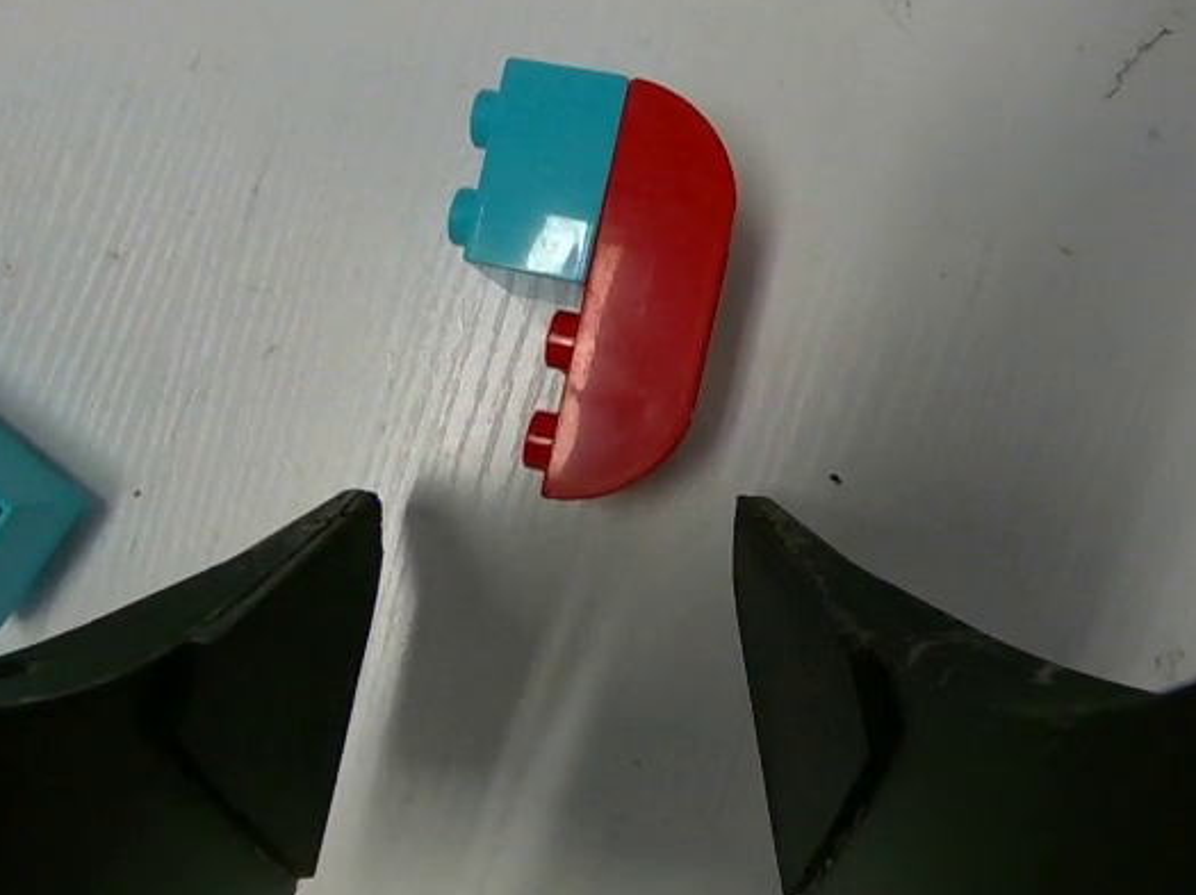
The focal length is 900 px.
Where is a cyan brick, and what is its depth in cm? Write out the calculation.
Position in the image: (545, 181)
Endpoints: (512, 272), (557, 65)
Span in pixels = sqrt((557 - 512)^2 + (272 - 65)^2) = 212 px
True span ≈ 3.2 cm
Distance = focal length * true span / span in pixels = 900 * 3.2 / 212 = 13.6 cm
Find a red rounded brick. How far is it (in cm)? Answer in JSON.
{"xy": [643, 294], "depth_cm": 13.1}
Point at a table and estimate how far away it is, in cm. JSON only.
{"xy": [1012, 203], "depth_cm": 15.4}
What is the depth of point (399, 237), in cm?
16.8
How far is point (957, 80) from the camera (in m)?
0.155
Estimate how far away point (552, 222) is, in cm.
13.2
